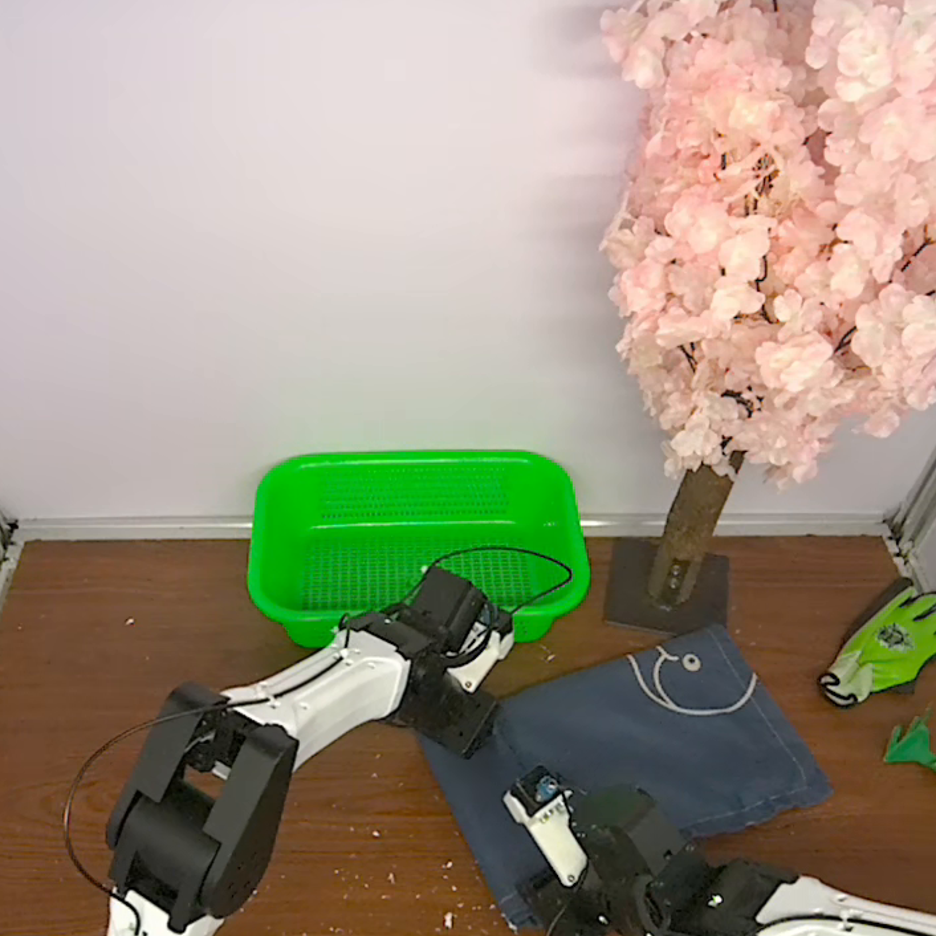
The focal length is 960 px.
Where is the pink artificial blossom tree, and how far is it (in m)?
(823, 153), 0.669 m
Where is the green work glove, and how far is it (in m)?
(903, 635), 1.097 m
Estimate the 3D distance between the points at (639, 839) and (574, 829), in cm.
5.1
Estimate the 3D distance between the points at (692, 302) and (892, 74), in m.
0.208
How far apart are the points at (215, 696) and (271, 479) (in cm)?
59.4
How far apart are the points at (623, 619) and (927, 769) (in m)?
0.353
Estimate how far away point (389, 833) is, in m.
0.960
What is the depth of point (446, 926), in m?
0.901
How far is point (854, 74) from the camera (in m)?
0.599
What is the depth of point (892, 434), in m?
0.778
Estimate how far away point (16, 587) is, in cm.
118.9
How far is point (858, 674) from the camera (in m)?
1.064
